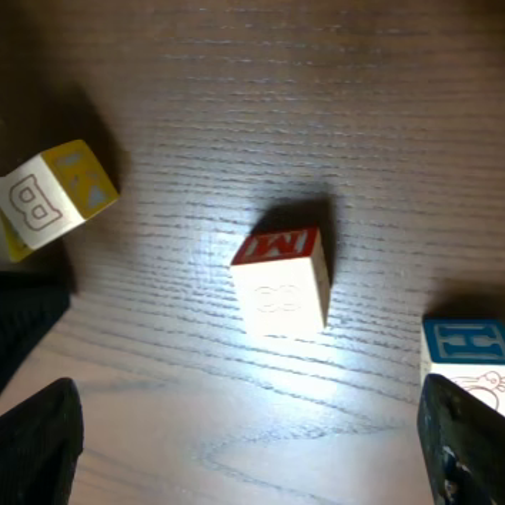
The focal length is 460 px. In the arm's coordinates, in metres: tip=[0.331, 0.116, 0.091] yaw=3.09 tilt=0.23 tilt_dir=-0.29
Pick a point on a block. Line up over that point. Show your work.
Block: at (278, 270)
Going straight down, the gripper lands at: (288, 270)
Gap right in the image ~ -0.004 m
Gap up in the image ~ 0.000 m
Image right, in the arm's axes = (cos(yaw), sin(yaw)) = (cos(3.09), sin(3.09)) = (-0.999, 0.052)
Image up, in the arm's axes = (-sin(yaw), cos(yaw)) = (-0.052, -0.999)
Move = gap right * image right + gap up * image up = -0.004 * (-0.999, 0.052) + 0.000 * (-0.052, -0.999) = (0.004, 0.000) m
Goal = tip + move = (0.331, 0.116) + (0.004, 0.000) = (0.335, 0.116) m
Length of the move = sqrt(0.004**2 + 0.000**2) = 0.004 m
Lined up before moving (within 0.02 m)? 0.004 < 0.02, so yes
